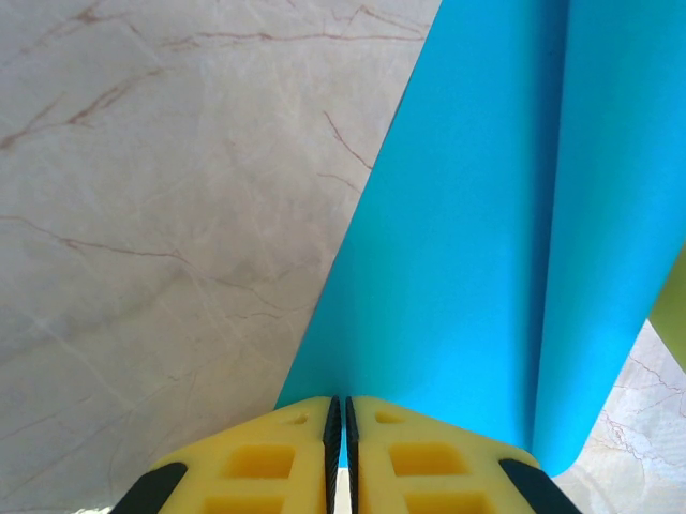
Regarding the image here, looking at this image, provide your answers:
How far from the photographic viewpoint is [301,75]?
66 mm

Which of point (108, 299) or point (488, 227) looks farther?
point (488, 227)

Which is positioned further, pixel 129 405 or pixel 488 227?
pixel 488 227

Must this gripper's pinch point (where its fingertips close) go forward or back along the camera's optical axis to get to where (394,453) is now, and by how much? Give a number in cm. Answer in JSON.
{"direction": "back", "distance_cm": 2.4}

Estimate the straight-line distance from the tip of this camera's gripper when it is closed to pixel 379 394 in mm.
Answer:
10

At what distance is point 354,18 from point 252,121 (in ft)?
0.08

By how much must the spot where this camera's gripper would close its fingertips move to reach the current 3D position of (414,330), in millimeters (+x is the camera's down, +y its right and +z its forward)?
(-19, 16, 1)

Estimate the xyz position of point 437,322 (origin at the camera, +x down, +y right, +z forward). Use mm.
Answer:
(15, 23, 96)

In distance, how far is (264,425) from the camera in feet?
0.24

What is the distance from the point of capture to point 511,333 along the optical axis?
108 mm

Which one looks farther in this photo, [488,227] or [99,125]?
[488,227]

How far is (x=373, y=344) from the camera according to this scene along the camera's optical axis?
90mm

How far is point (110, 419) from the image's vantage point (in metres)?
0.07

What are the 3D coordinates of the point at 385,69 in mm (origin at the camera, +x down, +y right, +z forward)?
(-32, 8, 72)

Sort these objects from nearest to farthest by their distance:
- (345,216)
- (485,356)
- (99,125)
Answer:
(99,125) < (345,216) < (485,356)

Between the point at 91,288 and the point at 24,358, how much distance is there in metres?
0.01

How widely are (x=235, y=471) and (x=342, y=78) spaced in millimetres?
67

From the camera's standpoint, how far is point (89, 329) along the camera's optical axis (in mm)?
63

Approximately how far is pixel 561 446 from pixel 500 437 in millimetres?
24

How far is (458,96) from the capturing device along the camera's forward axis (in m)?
0.08

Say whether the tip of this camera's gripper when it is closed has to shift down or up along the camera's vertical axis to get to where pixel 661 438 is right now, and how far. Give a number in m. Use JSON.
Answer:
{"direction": "down", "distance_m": 0.052}

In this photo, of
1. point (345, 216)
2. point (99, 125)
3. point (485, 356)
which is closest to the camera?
point (99, 125)

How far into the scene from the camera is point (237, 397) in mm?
80

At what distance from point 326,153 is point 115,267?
3.8 centimetres

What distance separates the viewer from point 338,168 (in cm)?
7.4

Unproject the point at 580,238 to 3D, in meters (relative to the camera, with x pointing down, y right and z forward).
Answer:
(-0.005, 0.055, 0.094)
